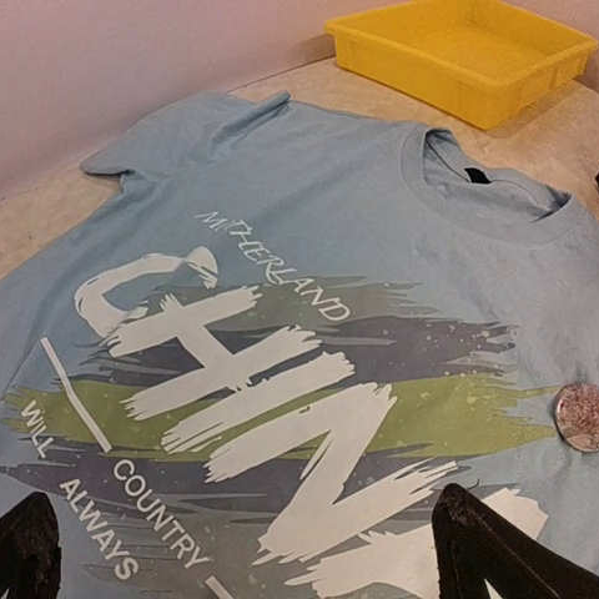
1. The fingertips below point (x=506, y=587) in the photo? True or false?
false
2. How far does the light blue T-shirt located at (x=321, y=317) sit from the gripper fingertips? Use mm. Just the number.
184
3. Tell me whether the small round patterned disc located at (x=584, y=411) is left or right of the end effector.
right
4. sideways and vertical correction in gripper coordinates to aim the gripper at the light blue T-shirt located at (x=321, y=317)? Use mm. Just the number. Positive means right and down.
50, 40
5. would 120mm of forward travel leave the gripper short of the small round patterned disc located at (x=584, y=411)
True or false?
false
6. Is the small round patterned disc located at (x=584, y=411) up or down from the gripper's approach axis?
down
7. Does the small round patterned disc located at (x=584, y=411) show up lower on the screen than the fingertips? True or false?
false
